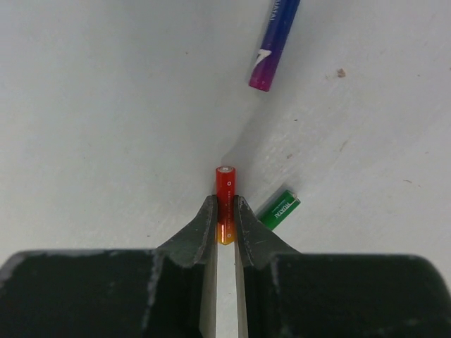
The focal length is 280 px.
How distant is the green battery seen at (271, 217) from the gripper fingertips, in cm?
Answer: 2.6 cm from the fingertips.
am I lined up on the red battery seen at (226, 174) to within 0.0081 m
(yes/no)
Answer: No
